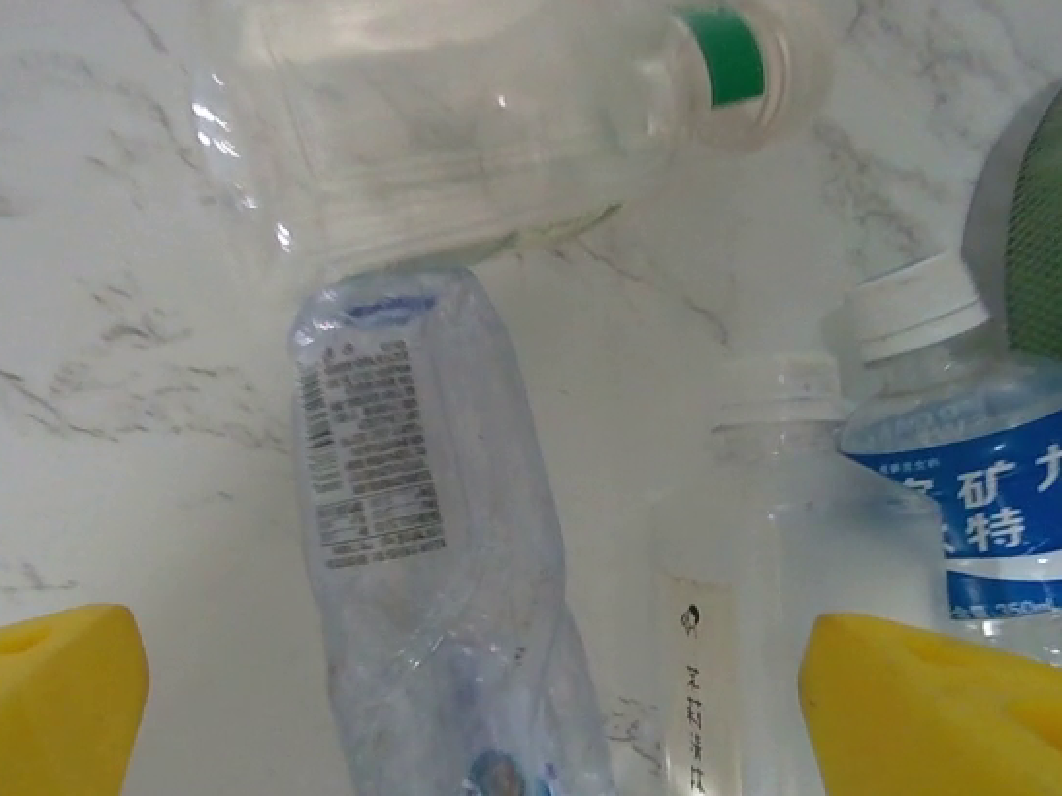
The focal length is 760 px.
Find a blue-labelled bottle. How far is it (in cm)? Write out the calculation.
Position in the image: (975, 424)
Edge pixels: (964, 268), (964, 624)
Apparent span = 624 − 268 = 356 px
Physical span ≈ 9.0 cm
Distance from the camera = focal length × physical span ÷ apparent span = 760 × 9.0 ÷ 356 = 19.2 cm
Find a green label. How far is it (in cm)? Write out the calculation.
Position in the image: (725, 35)
Edge pixels: (710, 8), (744, 99)
Apparent span = √((744 − 710)² + (99 − 8)²) = 97 px
Physical span ≈ 2.4 cm
Distance from the camera = focal length × physical span ÷ apparent span = 760 × 2.4 ÷ 97 = 18.8 cm
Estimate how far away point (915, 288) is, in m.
0.194
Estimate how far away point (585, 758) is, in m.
0.200
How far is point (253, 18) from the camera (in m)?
0.147
